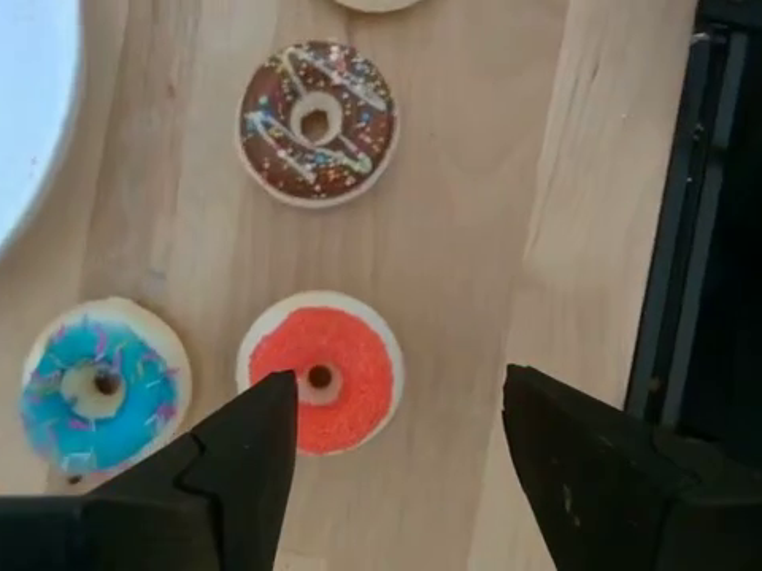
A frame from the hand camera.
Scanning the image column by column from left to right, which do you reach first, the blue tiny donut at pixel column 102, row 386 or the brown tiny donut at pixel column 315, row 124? the blue tiny donut
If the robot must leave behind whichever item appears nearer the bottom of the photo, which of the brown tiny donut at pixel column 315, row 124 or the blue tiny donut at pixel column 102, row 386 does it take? the brown tiny donut
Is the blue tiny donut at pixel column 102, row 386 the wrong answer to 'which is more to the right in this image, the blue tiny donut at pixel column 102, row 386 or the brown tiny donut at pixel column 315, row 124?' yes
